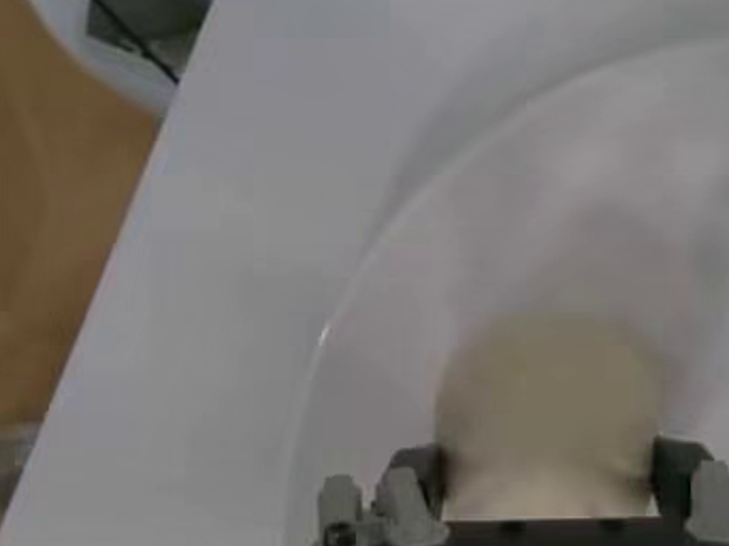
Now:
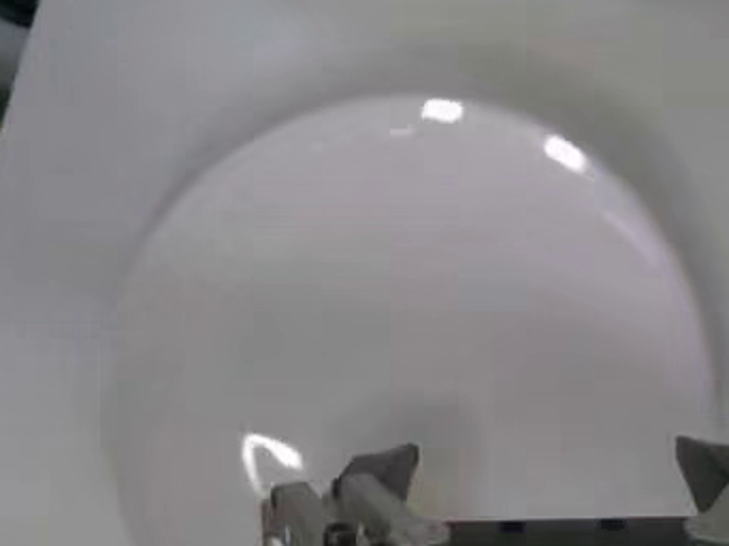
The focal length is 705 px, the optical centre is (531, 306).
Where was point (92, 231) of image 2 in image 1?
[307, 187]
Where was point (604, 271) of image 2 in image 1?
out of view
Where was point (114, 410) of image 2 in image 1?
[308, 468]
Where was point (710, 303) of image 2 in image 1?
out of view
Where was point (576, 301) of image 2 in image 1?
out of view
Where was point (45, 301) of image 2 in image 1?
[231, 281]
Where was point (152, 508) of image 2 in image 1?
out of view
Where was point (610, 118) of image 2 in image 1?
out of view
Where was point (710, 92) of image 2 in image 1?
out of view
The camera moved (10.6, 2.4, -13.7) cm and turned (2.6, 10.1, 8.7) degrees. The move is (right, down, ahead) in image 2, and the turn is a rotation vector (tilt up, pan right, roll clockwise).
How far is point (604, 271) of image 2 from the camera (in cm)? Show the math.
Same point in image 1: out of view, so can't triangulate
Depth by eye ≈ 39.0 cm
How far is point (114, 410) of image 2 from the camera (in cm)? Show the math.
Same point in image 1: (308, 468)
Lens distortion: small
Corrected for the turn = (308, 468) rotated by (-2.6, -10.1, -8.7) degrees = (191, 560)
Parallax in y = 560 - 410 = 150 px
Pixels from centre = 560 - 306 = 254 px
Depth = (focal length · move down - pixels from centre · move ahead) / parallax = (705 · 2.4 - 254 · (-13.7)) / 150 = (1692 - (-3479.8)) / 150 = 5171.8 / 150 = 34.5 cm
